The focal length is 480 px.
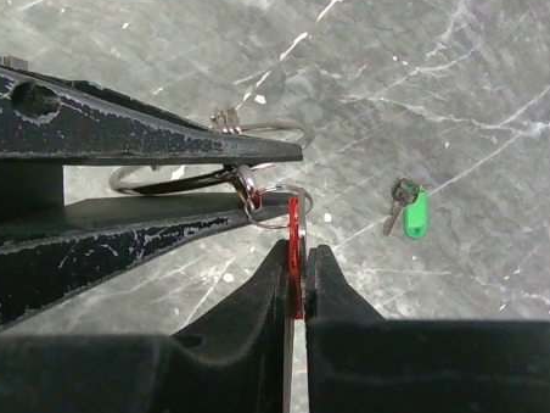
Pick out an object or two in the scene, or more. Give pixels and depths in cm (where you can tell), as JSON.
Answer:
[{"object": "green key", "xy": [414, 212], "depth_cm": 42.1}, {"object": "ring", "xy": [135, 184]}, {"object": "red key", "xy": [295, 224]}]

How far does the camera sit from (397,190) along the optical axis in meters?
0.412

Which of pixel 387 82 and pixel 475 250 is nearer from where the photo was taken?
pixel 387 82

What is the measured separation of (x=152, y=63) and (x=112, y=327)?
19.4 cm

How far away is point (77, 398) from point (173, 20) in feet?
1.111

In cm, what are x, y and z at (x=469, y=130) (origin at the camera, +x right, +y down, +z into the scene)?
(17.9, -7.0, 42.5)

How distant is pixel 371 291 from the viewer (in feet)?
1.405

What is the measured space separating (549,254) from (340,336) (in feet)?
1.735

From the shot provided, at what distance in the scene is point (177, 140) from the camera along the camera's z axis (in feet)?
0.415

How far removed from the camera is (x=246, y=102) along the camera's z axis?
365 mm

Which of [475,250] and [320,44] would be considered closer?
[320,44]

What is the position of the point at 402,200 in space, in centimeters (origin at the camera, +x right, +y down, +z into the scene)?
(11.3, -0.5, 41.5)

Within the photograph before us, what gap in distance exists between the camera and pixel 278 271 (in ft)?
0.385

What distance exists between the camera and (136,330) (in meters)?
0.376

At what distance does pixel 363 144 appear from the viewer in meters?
0.398

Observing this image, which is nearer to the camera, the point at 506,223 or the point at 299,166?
the point at 299,166

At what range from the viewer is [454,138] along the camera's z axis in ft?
1.386

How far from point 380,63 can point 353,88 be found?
0.032 meters
